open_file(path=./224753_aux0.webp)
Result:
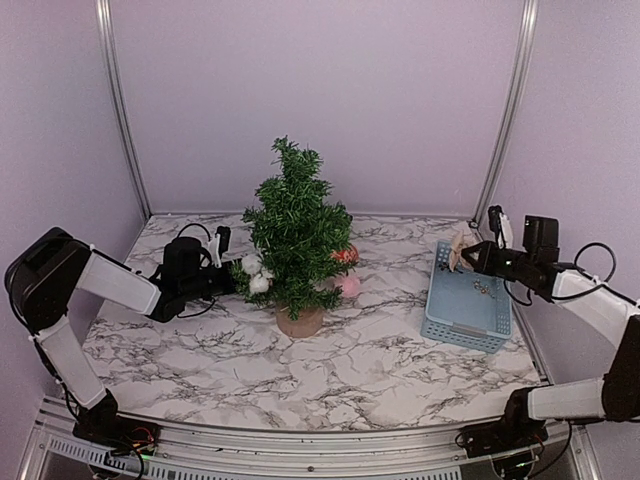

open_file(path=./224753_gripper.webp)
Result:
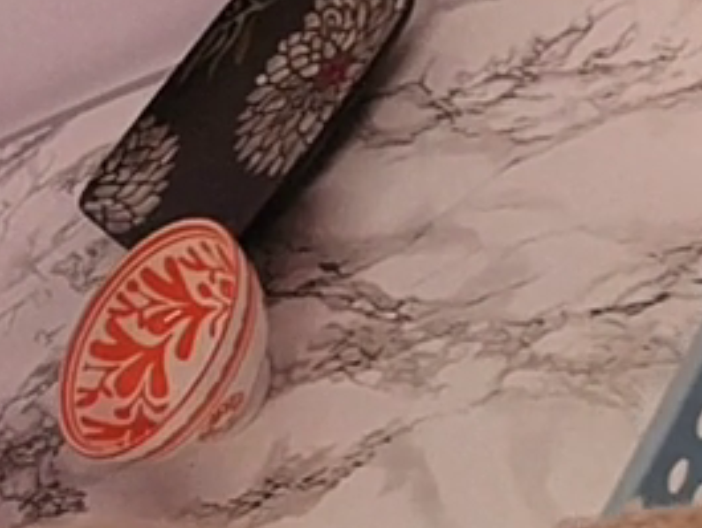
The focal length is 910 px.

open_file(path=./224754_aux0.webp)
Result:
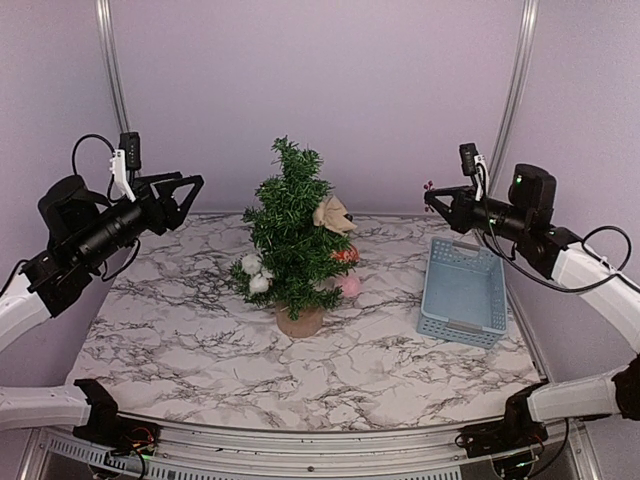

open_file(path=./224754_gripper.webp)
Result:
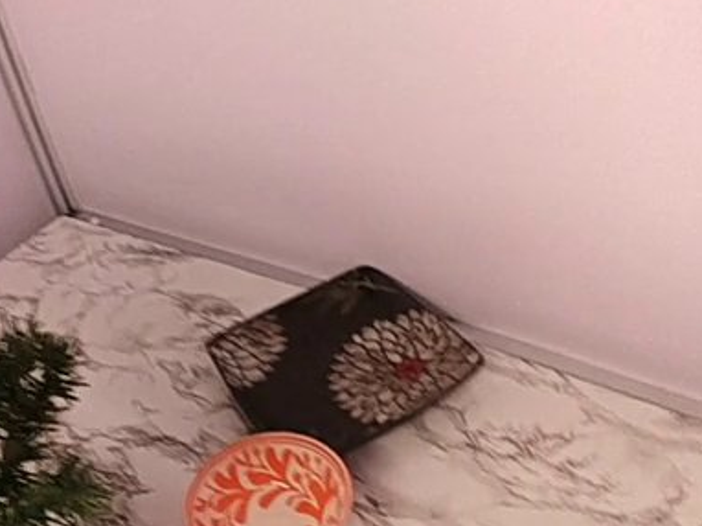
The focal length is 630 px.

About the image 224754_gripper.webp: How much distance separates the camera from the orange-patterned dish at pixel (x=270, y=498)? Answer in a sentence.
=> The camera is 17.4 in from the orange-patterned dish at pixel (x=270, y=498).
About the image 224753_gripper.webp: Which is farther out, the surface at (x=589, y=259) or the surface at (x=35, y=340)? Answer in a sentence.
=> That's the surface at (x=35, y=340).
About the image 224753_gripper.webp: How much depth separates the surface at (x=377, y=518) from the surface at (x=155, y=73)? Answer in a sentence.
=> I'd say 15.4 in.
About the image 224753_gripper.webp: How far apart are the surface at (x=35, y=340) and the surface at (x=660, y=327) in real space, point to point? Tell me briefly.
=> roughly 16.4 in
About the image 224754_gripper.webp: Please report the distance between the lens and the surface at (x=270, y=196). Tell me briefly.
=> Somewhere near 27.0 in.
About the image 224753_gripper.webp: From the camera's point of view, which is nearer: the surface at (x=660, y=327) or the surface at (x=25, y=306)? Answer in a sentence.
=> It looks like the surface at (x=660, y=327) is nearer.
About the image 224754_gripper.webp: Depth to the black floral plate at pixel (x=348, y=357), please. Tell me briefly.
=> 22.5 in, roughly.
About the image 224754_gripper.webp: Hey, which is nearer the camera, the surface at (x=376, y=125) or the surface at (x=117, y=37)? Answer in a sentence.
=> The surface at (x=376, y=125) sits closer.
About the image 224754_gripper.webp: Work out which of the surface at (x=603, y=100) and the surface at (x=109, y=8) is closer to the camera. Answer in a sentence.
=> The nearer one is the surface at (x=603, y=100).
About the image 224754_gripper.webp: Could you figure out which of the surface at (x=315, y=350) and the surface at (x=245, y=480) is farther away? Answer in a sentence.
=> The surface at (x=315, y=350) is farther.
